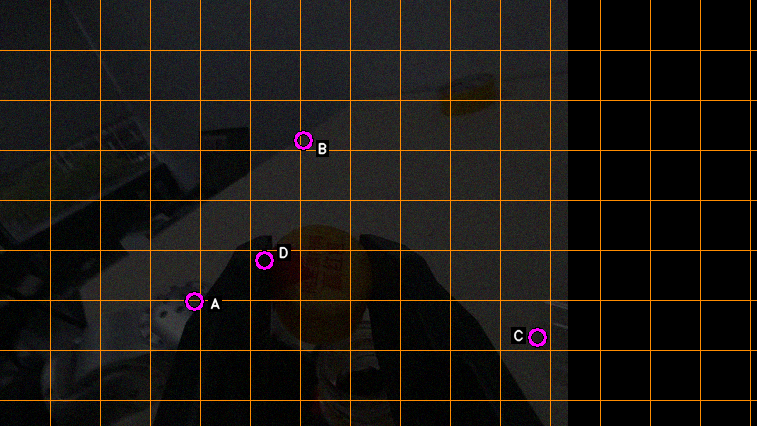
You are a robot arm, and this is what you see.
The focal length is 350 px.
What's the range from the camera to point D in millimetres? Somewhere near 81 millimetres.
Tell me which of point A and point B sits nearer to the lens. I'd say point A.
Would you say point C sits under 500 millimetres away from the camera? yes
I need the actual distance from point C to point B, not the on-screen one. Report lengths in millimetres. About 660 millimetres apart.
